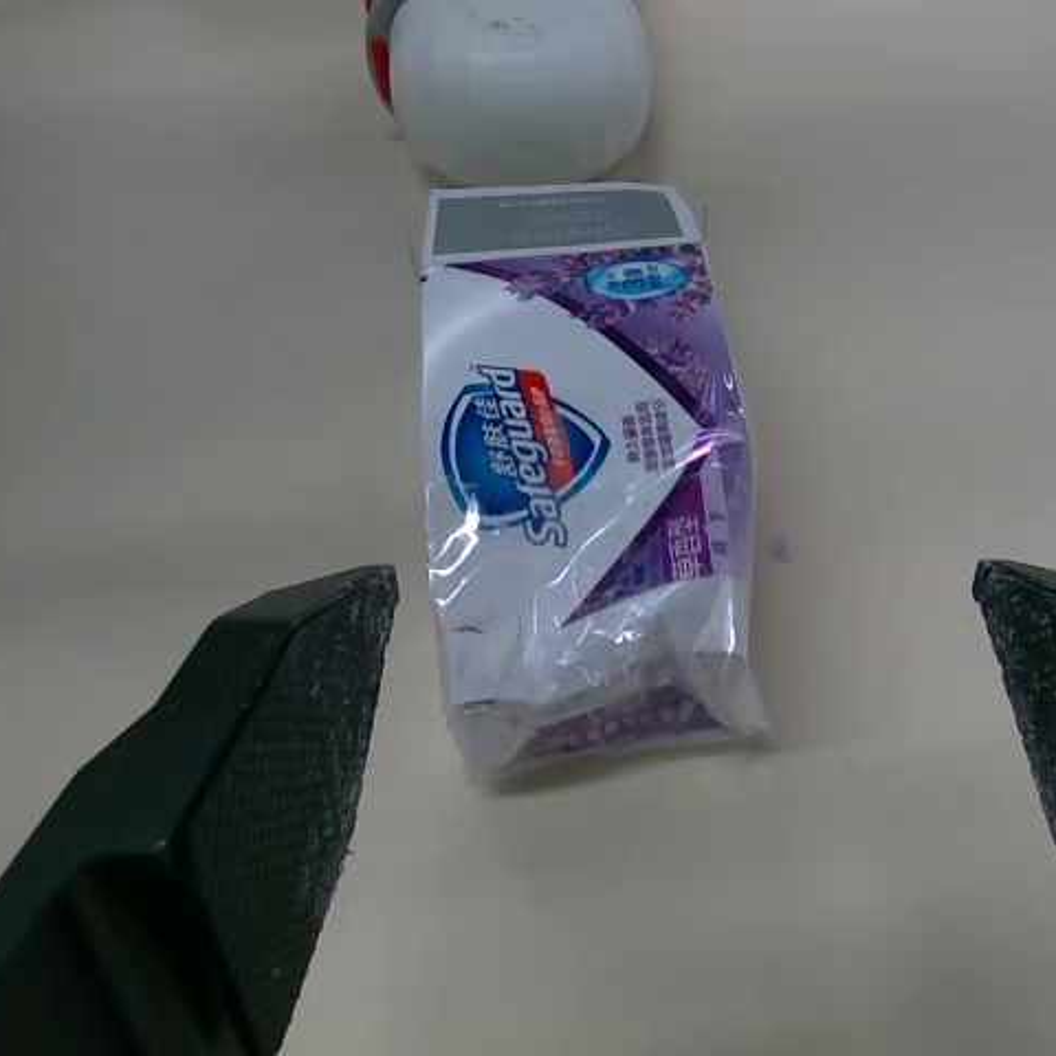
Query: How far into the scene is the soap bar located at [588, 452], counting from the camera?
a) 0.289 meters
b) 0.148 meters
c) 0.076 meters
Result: b
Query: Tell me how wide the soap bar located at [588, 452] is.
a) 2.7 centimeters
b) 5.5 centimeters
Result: b
